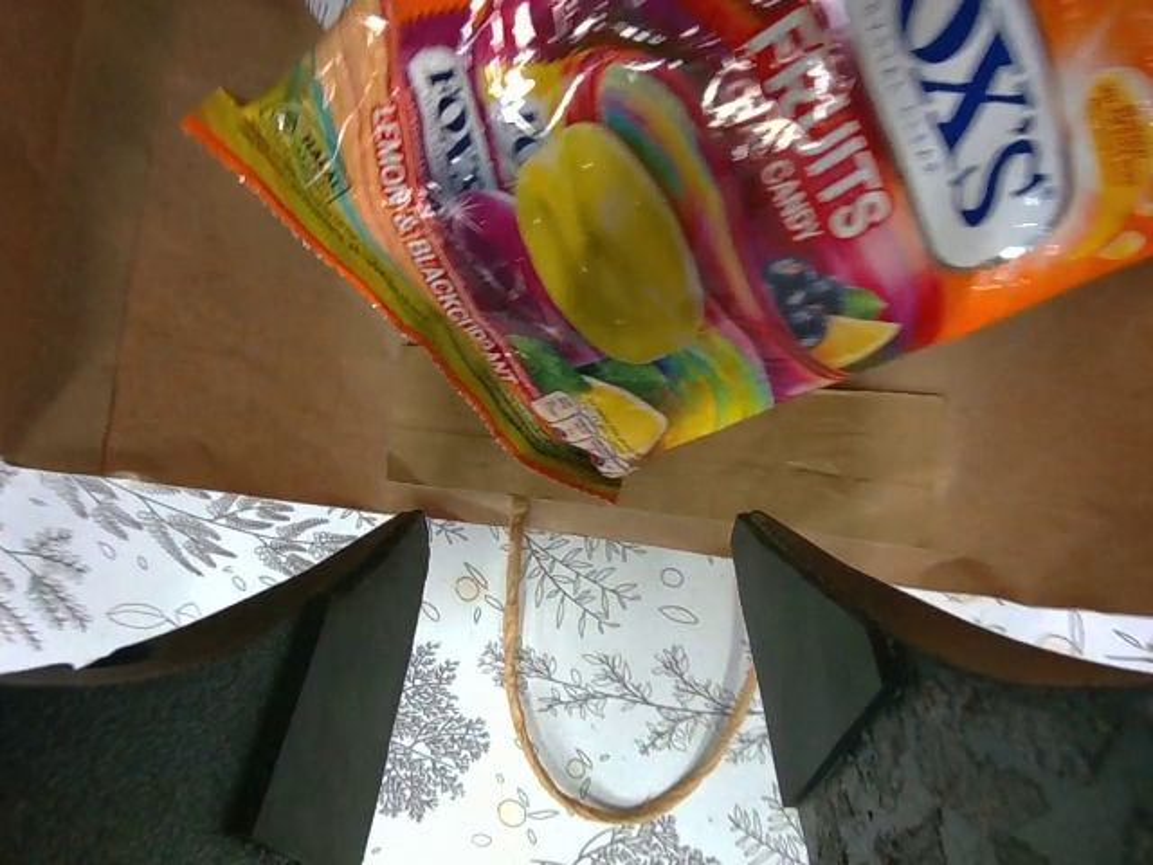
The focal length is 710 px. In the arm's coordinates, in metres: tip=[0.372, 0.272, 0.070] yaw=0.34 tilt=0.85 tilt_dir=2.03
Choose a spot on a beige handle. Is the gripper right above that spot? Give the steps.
Beige handle: at (615, 817)
Spot straight below the gripper: (606, 500)
Offset right in the image ≈ 0.001 m
Offset up in the image ≈ -0.099 m
Image right, in the arm's axes = (cos(yaw), sin(yaw)) = (cos(0.34), sin(0.34)) = (0.943, 0.333)
Image up, in the arm's axes = (-sin(yaw), cos(yaw)) = (-0.333, 0.943)
Move = offset right * image right + offset up * image up = 0.001 * (0.943, 0.333) + (-0.099) * (-0.333, 0.943) = (0.034, -0.093) m
Goal = tip + move = (0.372, 0.272) + (0.034, -0.093) = (0.406, 0.179) m
Distance to move = sqrt(0.034^2 + (-0.093)^2) = 0.099 m
Lined up (within 0.02 m)? 0.099 >= 0.02, so no
